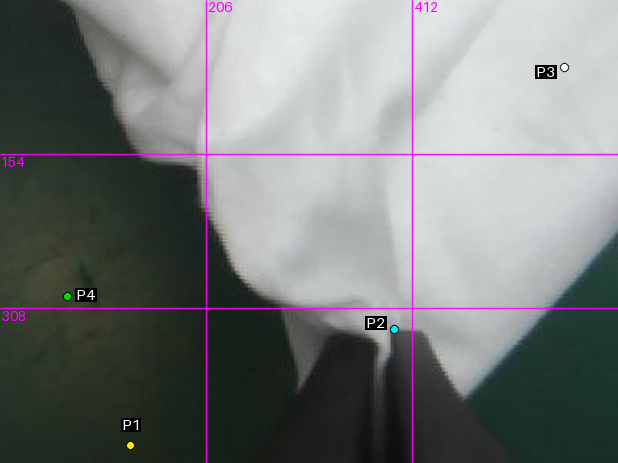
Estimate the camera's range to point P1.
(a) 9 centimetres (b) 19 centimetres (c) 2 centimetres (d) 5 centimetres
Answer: (b) 19 centimetres
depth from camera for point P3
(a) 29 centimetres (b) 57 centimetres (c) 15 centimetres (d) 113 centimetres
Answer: (c) 15 centimetres
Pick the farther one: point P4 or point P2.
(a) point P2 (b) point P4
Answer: (b) point P4
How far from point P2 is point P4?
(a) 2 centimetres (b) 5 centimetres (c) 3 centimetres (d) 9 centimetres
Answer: (d) 9 centimetres
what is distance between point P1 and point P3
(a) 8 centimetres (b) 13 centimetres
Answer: (b) 13 centimetres
